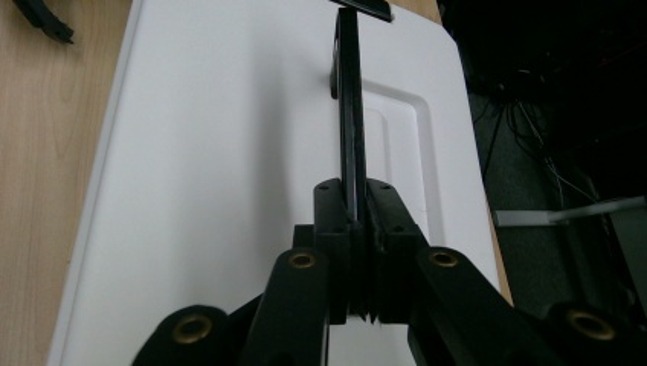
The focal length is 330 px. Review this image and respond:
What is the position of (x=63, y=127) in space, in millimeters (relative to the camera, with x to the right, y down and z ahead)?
(-208, -46, 264)

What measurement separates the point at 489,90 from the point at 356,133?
1655 mm

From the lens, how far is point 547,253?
4.811 feet

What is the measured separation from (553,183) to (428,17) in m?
1.508

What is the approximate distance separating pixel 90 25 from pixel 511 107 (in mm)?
1781

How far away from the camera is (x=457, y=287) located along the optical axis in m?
0.063

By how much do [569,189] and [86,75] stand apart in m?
1.965

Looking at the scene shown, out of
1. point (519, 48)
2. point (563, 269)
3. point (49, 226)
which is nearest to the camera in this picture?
point (49, 226)

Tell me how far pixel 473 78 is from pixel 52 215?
1.654 meters

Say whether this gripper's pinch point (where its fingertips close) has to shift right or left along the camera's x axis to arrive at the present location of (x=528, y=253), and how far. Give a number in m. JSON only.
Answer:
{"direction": "right", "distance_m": 0.879}

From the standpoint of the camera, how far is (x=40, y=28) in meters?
0.275

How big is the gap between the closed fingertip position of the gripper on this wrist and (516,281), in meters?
1.507

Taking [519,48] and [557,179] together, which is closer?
[519,48]

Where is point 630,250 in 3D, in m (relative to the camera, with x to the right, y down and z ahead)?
(1.203, 0.260, 1.282)

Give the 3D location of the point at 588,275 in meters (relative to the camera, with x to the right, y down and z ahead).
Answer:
(1.264, 0.433, 1.559)

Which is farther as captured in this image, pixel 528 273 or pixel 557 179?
pixel 557 179

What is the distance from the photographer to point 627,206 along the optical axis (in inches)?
49.43

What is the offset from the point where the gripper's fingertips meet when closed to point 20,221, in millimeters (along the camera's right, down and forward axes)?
(-227, 19, 125)

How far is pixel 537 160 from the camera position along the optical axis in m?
1.619

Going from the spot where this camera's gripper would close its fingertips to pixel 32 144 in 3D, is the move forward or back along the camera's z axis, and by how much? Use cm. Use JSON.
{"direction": "forward", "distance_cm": 14.0}

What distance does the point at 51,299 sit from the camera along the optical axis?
23.3cm

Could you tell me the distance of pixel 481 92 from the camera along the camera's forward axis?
1549 mm

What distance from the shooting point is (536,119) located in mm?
1701

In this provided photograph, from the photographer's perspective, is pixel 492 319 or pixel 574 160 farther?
pixel 574 160

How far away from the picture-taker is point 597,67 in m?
1.522

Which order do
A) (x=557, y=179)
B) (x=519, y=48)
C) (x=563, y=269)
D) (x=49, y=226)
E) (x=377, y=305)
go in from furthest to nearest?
(x=557, y=179) → (x=563, y=269) → (x=519, y=48) → (x=49, y=226) → (x=377, y=305)

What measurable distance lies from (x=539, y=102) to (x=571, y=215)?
2.070 feet
